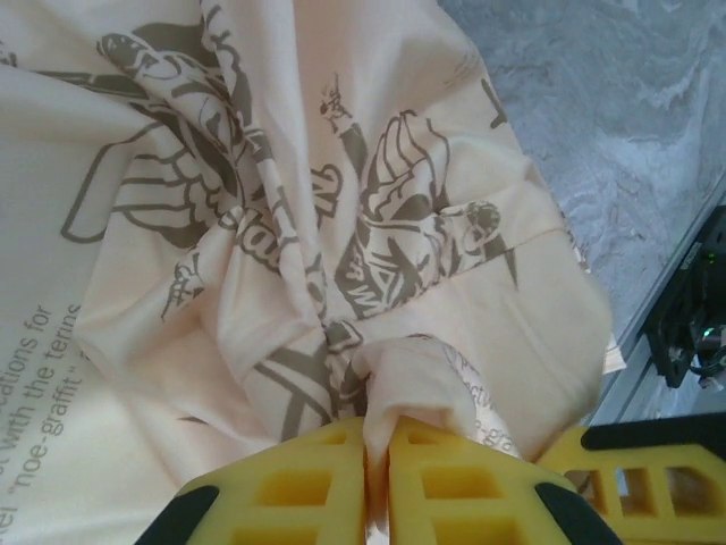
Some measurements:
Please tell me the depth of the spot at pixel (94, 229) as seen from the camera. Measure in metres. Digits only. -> 0.125
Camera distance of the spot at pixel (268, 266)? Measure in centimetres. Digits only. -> 11.8
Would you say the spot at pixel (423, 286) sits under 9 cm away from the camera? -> no
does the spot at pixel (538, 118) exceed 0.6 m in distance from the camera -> no
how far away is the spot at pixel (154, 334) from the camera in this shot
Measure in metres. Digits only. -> 0.123
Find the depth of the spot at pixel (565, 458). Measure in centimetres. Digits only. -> 11.8
